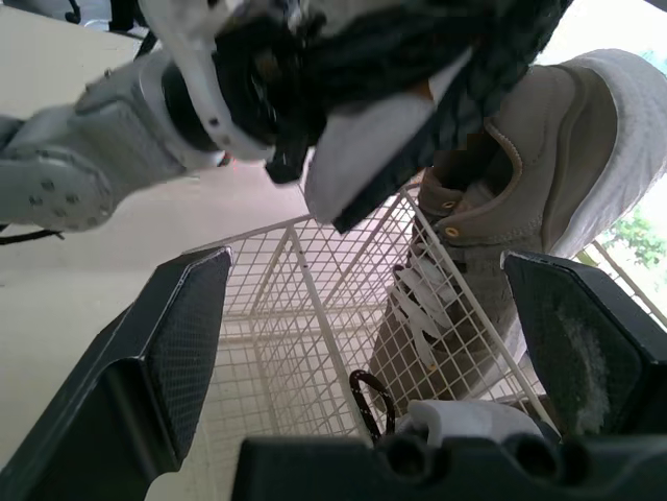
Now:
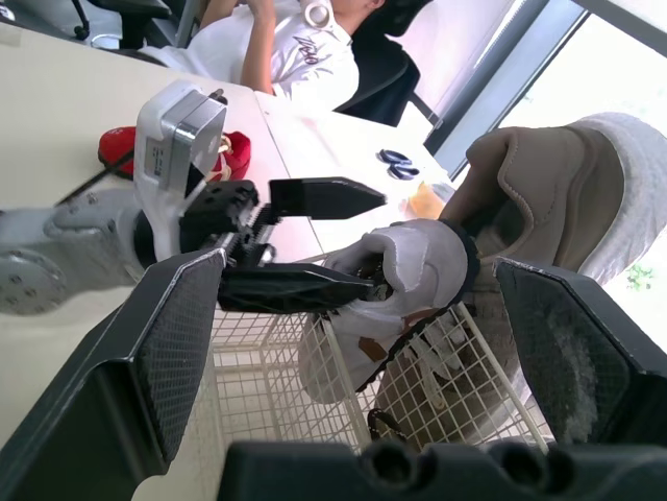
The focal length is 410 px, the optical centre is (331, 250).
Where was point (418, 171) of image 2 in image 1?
hidden
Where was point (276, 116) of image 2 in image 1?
hidden
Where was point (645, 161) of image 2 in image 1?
[640, 98]
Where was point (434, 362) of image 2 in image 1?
[423, 321]
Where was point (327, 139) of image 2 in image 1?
hidden
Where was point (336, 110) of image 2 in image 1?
hidden
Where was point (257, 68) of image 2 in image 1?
hidden
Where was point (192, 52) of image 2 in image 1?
hidden
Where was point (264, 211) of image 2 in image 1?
moved
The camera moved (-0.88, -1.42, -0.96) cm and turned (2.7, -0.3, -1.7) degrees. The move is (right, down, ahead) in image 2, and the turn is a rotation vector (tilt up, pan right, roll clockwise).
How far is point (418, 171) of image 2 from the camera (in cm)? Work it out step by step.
Match in image 1: hidden, so can't triangulate
Estimated depth ≈ 78.0 cm
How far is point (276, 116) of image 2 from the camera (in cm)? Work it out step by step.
Match in image 1: hidden, so can't triangulate
Estimated depth ≈ 71.7 cm
